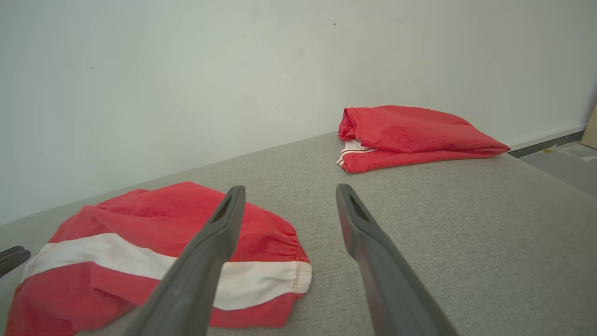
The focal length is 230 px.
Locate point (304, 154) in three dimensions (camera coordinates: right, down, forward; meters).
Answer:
(0.012, -0.055, 0.406)

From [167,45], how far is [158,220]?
488 millimetres

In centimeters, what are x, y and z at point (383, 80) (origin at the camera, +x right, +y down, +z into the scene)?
(22.6, -28.0, 59.9)

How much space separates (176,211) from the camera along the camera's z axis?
22.4 cm

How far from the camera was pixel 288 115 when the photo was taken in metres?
0.613

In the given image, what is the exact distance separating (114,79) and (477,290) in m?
0.748

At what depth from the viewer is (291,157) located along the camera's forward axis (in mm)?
407

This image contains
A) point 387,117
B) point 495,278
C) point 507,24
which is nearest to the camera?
point 495,278

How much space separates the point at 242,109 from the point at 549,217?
0.590 meters

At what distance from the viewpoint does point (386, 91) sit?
61.3 centimetres

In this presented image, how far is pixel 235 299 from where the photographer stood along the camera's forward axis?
176 mm

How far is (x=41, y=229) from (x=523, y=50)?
118.1 centimetres

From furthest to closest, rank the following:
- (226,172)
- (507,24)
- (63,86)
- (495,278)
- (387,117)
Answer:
(507,24), (63,86), (226,172), (387,117), (495,278)

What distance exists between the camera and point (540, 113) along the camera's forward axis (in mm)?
693

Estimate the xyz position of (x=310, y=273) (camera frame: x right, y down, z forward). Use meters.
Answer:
(0.011, 0.075, 0.196)

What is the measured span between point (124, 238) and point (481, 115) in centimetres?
89.4

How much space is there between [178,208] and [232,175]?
16.9 cm

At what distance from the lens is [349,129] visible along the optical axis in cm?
41.1

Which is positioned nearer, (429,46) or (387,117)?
(387,117)

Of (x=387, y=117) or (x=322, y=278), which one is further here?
(x=387, y=117)

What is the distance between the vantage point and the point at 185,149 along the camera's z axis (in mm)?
622

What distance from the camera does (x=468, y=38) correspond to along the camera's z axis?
570 millimetres
